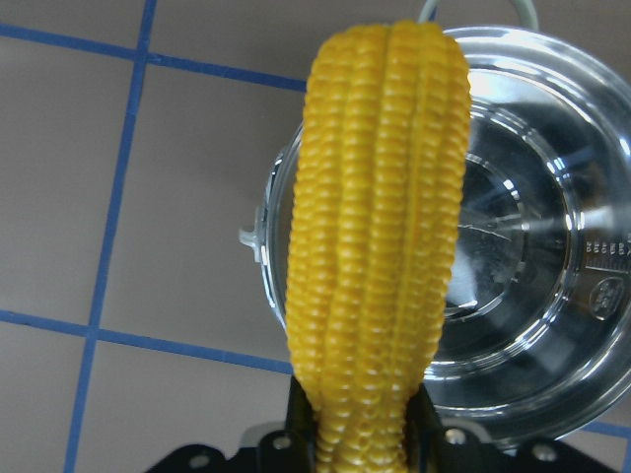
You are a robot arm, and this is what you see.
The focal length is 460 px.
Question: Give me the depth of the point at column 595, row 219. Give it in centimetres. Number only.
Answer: 30.5

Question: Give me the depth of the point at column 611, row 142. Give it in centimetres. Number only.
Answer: 27.0

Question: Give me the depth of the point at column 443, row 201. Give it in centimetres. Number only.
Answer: 13.2

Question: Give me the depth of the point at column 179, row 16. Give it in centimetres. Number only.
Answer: 39.3

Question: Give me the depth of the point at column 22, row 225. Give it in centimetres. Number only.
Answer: 39.9

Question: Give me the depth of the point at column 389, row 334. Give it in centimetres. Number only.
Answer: 13.1

